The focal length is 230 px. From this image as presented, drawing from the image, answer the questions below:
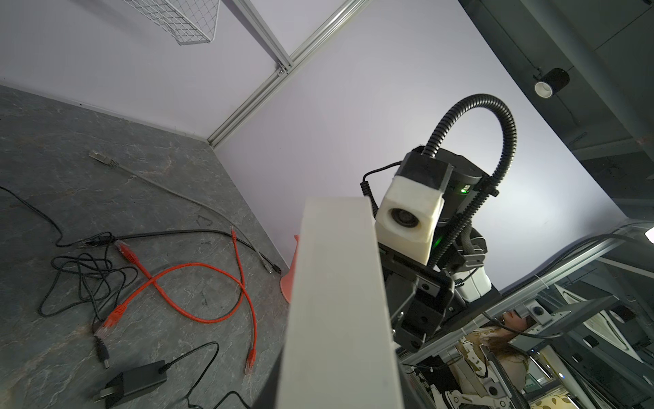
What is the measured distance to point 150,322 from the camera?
14.10 inches

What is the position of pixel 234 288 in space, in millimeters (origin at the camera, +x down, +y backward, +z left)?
(191, -537, 225)

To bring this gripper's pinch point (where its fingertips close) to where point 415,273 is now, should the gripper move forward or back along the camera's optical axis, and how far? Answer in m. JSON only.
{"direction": "forward", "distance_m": 0.094}

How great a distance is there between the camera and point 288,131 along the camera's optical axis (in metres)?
0.857

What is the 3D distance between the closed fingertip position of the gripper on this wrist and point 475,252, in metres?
0.260

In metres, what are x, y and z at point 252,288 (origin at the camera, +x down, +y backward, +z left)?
(0.208, -0.588, 0.202)

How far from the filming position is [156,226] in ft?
1.509

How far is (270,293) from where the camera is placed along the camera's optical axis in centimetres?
63.5

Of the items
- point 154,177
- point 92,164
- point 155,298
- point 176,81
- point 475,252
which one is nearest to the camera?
point 475,252

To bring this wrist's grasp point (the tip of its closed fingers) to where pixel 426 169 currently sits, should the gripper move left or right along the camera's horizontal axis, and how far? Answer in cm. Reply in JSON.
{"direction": "right", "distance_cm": 6.2}

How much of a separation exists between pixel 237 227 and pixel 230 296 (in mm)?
215

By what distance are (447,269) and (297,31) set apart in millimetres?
783

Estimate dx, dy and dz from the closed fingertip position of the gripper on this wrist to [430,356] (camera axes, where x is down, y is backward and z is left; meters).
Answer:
(0.413, -0.644, -0.319)

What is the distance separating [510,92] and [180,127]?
106.4 centimetres

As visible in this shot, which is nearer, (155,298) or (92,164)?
(155,298)

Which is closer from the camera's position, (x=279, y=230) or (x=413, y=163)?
(x=413, y=163)

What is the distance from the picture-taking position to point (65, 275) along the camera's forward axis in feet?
1.008

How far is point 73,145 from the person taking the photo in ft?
1.370

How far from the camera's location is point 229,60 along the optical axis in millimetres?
668

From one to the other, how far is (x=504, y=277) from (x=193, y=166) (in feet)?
3.384

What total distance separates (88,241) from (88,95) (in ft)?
1.144

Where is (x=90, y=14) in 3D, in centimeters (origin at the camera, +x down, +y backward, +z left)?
(-30.8, -40.6, 42.7)

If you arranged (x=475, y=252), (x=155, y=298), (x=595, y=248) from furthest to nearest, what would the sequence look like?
(x=595, y=248) → (x=155, y=298) → (x=475, y=252)

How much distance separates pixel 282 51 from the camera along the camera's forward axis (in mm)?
724

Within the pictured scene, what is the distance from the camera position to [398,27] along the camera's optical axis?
30.33 inches

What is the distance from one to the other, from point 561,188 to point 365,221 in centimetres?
93.4

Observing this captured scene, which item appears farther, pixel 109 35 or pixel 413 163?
pixel 109 35
